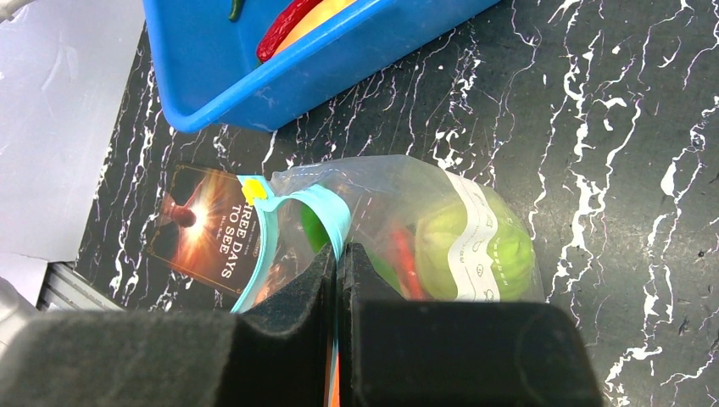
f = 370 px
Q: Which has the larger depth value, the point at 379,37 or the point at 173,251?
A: The point at 173,251
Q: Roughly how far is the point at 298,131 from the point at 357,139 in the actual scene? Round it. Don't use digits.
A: Eight centimetres
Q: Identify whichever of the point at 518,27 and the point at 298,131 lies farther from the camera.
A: The point at 298,131
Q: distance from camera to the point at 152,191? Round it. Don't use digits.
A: Fifty-six centimetres
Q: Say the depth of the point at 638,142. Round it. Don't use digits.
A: Thirty centimetres
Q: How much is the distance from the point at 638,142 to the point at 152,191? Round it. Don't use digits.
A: Sixty-one centimetres
